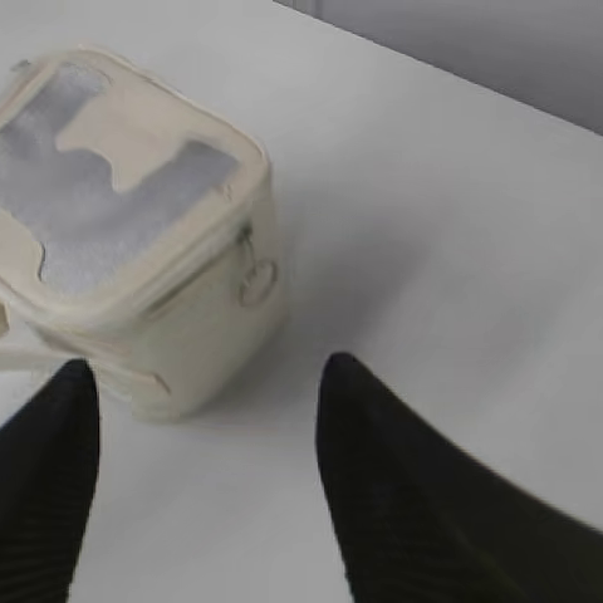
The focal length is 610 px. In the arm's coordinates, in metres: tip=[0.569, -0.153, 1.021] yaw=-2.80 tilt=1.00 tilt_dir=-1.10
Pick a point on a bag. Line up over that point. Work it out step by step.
Bag: at (111, 226)
Spot straight below the gripper: (290, 565)
Error right in the image ≈ -0.065 m
Error up in the image ≈ 0.133 m
Image right, in the arm's axes = (cos(yaw), sin(yaw)) = (cos(-2.80), sin(-2.80)) = (-0.942, -0.335)
Image up, in the arm's axes = (-sin(yaw), cos(yaw)) = (0.335, -0.942)
Move = error right × image right + error up × image up = -0.065 × (-0.942, -0.335) + 0.133 × (0.335, -0.942) = (0.106, -0.104) m
New position = tip + move = (0.569, -0.153) + (0.106, -0.104) = (0.675, -0.257) m
Length of the move = √(0.106² + (-0.104)²) = 0.148 m
Lined up already (within 0.02 m)? 0.148 ≥ 0.02, so no
